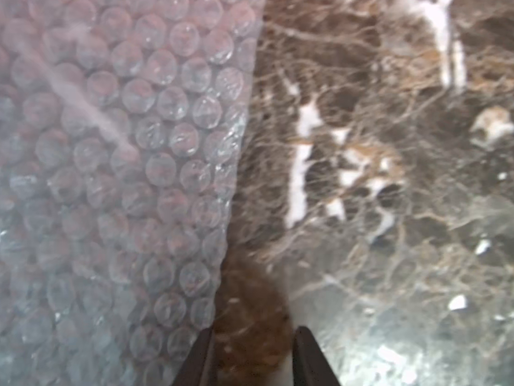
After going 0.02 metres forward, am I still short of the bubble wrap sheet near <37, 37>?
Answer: yes
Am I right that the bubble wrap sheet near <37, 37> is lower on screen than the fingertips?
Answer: No.
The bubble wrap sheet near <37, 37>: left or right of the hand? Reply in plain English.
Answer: From the hand's current position, the bubble wrap sheet near <37, 37> is to the left.
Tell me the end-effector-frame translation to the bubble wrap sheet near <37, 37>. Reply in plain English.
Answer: In the end effector's own frame, reaching the bubble wrap sheet near <37, 37> takes a move of 0.067 metres left, 0.078 metres up and 0.040 metres forward.
